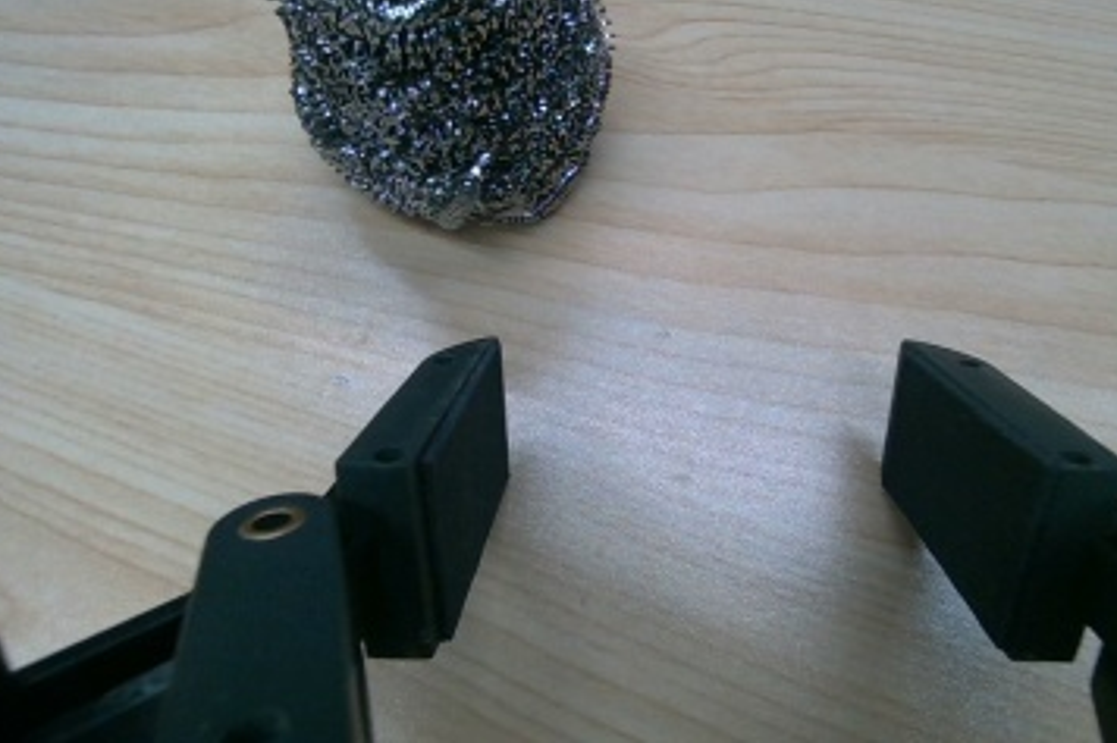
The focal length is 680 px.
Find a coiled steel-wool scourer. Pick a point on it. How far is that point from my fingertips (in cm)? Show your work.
Where the fingertips would meet: pixel (696, 406), depth ≈ 11.2 cm
Coiled steel-wool scourer: pixel (450, 79), depth ≈ 9.9 cm
Ahead = object depth - fingertip depth = 9.9 - 11.2 = -1.3 cm
Right of the fingertips ≈ -3.7 cm
Down from the fingertips ≈ -4.8 cm
Total distance = √(ahead² + right² + down²) = √((-1.3)² + (-3.7)² + (-4.8)²) = 6.2 cm
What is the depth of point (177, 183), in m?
0.138
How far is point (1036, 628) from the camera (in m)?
0.069
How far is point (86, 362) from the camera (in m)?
0.118
